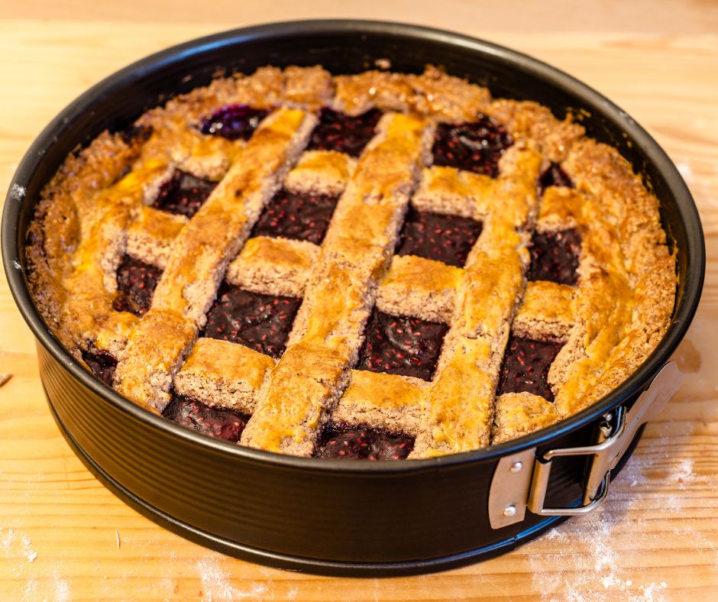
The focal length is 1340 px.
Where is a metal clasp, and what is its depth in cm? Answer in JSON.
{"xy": [606, 454], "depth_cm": 45.1}
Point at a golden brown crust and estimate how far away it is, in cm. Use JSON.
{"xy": [352, 259], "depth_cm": 52.3}
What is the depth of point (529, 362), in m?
0.503
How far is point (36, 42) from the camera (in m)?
0.689
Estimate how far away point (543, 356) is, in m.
0.506
